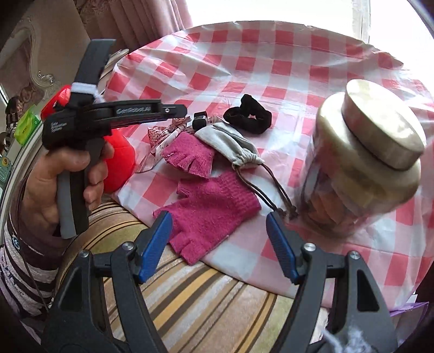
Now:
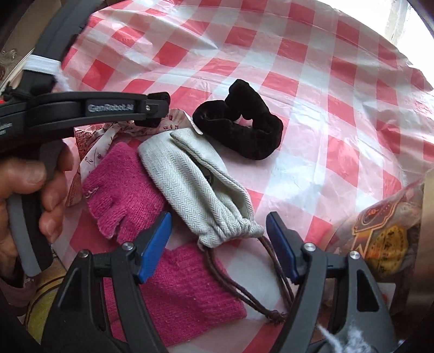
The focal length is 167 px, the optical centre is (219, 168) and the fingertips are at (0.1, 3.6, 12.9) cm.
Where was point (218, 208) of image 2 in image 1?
[240, 149]
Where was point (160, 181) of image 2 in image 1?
[211, 143]
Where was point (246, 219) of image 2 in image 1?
[254, 154]
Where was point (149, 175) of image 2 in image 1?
[205, 141]
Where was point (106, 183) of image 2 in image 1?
[179, 149]
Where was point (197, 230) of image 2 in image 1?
[231, 159]
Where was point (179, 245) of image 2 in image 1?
[222, 173]
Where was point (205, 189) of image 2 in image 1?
[233, 143]
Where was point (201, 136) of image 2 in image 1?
[228, 125]
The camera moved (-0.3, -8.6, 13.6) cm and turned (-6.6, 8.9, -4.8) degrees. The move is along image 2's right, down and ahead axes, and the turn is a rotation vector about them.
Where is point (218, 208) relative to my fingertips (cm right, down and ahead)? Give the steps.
In image 1: (240, 149)
Lens distortion: small
With the camera's turn undone = (240, 149) rotated by (6.6, -8.9, 4.8) degrees = (216, 130)
Disparity in y = 130 - 208 = -78 px
Pixels from centre = 130 - 168 = -38 px
Depth = (focal length * move down - pixels from centre * move ahead) / disparity = (167 * (-8.6) - (-38) * 13.6) / (-78) = (-1436.2 - (-516.8)) / (-78) = -919.4 / (-78) = 11.8 cm
Right of the camera = (x - centre x) * depth / focal length = (218 - 219) * 11.8 / 167 = -0.1 cm
Down from the camera = (y - centre y) * depth / focal length = (208 - 168) * 11.8 / 167 = 2.8 cm
From the fingertips = (right, down, depth) - fingertips = (-0.1, 2.8, 11.8) - (0.1, 3.6, 12.9) = (-0.2, -0.8, -1.1) cm
Between the fingers? maybe
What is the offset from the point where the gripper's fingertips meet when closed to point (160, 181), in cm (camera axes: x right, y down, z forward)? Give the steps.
In image 1: (211, 143)
Lens distortion: small
With the camera's turn undone = (211, 143) rotated by (6.6, -8.9, 4.8) degrees = (187, 120)
Disparity in y = 120 - 181 = -61 px
Pixels from centre = 120 - 168 = -48 px
Depth = (focal length * move down - pixels from centre * move ahead) / disparity = (167 * (-8.6) - (-48) * 13.6) / (-61) = (-1436.2 - (-652.8)) / (-61) = -783.4 / (-61) = 12.8 cm
Right of the camera ~ -4.8 cm
Down from the camera ~ 1.0 cm
From the fingertips = (right, down, depth) - fingertips = (-4.8, 1.0, 12.8) - (0.1, 3.6, 12.9) = (-4.9, -2.6, -0.1) cm
Between the fingers? no
